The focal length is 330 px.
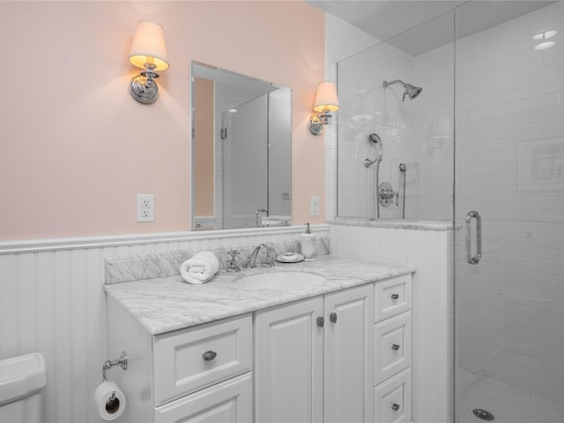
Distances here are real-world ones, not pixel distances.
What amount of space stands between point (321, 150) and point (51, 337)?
1755 millimetres

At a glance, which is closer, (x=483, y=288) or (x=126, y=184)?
(x=126, y=184)

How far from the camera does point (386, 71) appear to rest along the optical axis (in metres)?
2.30

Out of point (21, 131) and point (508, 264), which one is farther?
point (508, 264)

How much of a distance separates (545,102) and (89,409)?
2.65 m

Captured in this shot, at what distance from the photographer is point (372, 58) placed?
227cm

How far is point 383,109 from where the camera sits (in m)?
2.30

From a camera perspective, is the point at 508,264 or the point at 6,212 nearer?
the point at 6,212

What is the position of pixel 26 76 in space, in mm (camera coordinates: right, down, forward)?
(-955, -502, 1197)

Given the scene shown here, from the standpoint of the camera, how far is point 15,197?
1.18m

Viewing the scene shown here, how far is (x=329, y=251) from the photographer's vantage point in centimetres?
218

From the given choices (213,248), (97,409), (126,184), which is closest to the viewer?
(97,409)

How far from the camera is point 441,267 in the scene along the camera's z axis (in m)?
1.64

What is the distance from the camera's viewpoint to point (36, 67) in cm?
121

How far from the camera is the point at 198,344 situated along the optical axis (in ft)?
3.24

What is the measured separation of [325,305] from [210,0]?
1584 mm

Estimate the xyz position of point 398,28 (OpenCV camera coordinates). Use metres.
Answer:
(0.87, -1.37, 2.49)

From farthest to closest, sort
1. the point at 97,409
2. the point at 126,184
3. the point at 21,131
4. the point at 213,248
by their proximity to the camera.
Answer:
the point at 213,248 → the point at 126,184 → the point at 21,131 → the point at 97,409

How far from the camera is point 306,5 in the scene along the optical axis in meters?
2.12

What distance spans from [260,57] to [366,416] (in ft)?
6.31

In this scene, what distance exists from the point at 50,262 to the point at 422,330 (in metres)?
1.73

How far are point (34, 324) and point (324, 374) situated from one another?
1125 mm

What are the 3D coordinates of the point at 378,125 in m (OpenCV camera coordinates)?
(0.66, -0.59, 2.28)
